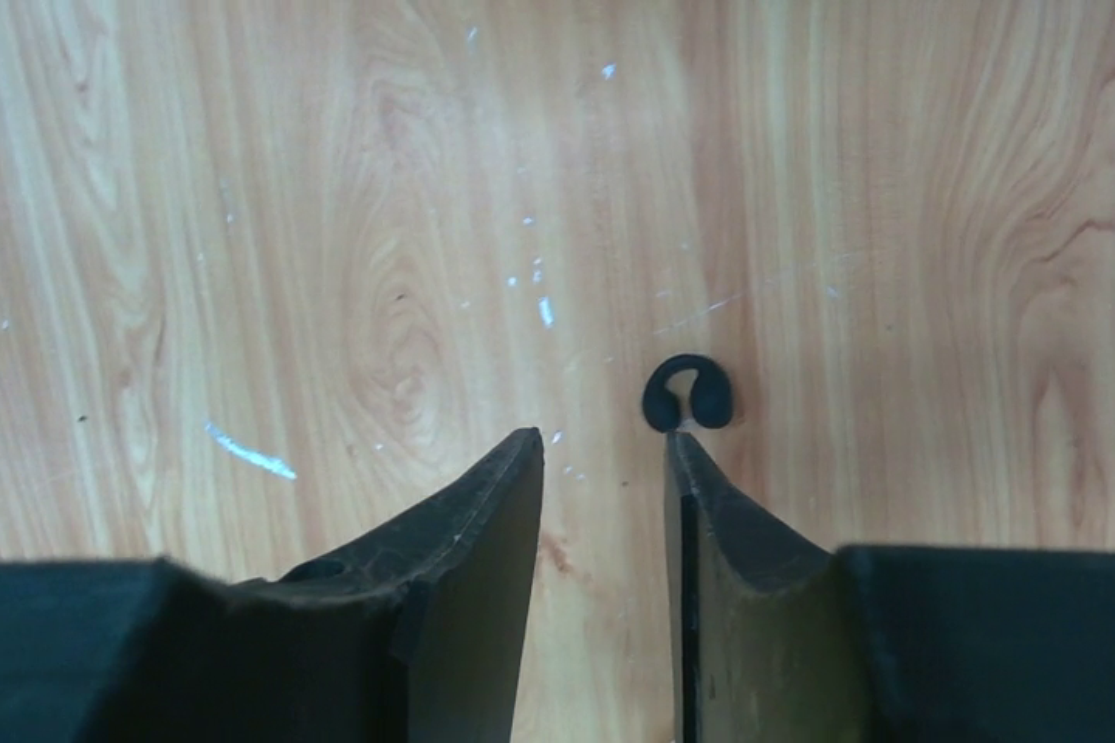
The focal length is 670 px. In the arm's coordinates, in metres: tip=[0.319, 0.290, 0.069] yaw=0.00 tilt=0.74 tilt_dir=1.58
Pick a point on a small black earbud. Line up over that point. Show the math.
Small black earbud: pixel (713, 390)
Where the gripper would land: (606, 403)
Offset right in the picture ≈ 0.031 m
Offset up in the picture ≈ 0.006 m
Picture right, in the arm's axes = (cos(yaw), sin(yaw)) = (cos(0.00), sin(0.00)) = (1.000, 0.000)
Picture up, in the arm's axes = (-sin(yaw), cos(yaw)) = (0.000, 1.000)
Move = offset right × picture right + offset up × picture up = 0.031 × (1.000, 0.000) + 0.006 × (0.000, 1.000) = (0.031, 0.006) m
New position = tip + move = (0.319, 0.290) + (0.031, 0.006) = (0.350, 0.296) m
Distance to move = √(0.031² + 0.006²) = 0.032 m
Already lined up (within 0.02 m)? 0.032 ≥ 0.02, so no
